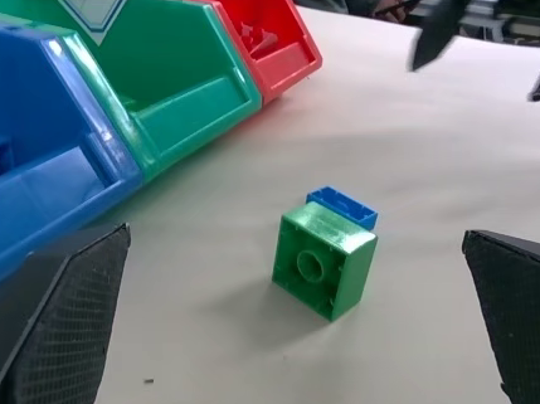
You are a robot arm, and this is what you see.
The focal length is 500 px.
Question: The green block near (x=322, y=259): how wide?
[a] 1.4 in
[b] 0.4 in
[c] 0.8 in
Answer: [a]

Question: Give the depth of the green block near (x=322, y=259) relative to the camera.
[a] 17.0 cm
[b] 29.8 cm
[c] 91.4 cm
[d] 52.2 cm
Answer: [a]

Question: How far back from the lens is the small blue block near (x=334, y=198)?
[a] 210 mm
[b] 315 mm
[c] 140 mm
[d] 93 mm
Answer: [a]

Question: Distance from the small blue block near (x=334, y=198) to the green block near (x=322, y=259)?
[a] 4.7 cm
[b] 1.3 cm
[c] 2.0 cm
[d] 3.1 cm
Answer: [a]

